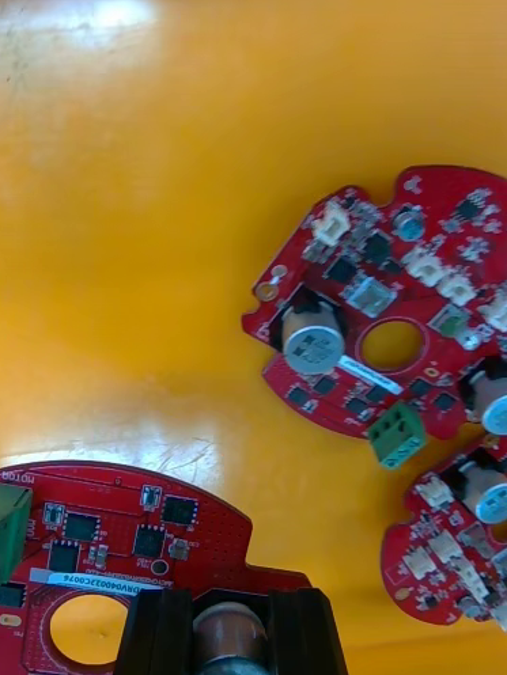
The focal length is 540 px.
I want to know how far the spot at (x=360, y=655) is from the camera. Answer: The spot at (x=360, y=655) sits about 23.9 cm away.
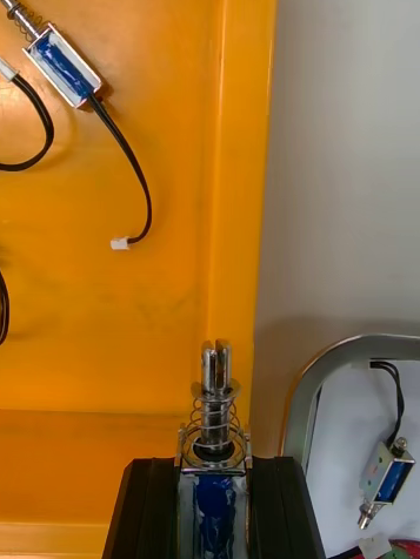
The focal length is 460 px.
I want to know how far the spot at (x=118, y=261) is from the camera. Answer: The spot at (x=118, y=261) sits about 21.7 cm away.
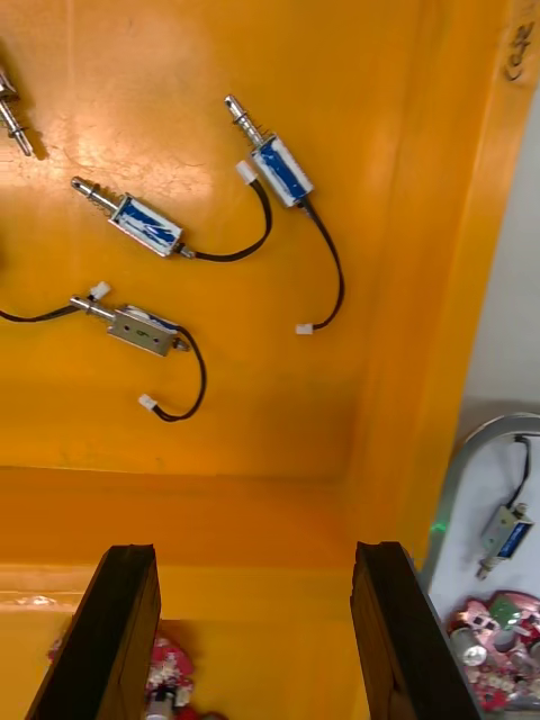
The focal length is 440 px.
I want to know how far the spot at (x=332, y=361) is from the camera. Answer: The spot at (x=332, y=361) sits about 23.8 cm away.
